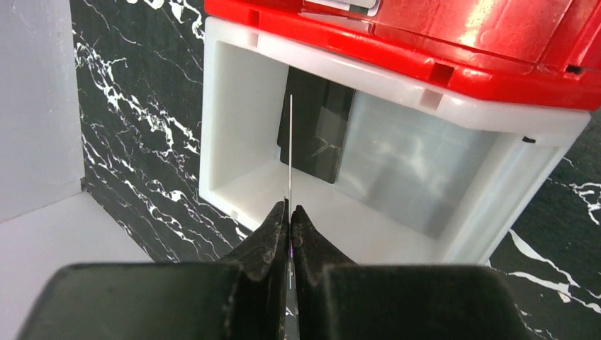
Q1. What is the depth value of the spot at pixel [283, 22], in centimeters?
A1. 13.7

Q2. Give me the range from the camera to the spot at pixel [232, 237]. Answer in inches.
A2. 13.9

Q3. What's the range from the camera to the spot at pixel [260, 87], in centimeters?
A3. 20.7

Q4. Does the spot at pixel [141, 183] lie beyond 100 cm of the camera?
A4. No.

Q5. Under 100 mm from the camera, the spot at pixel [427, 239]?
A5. No.

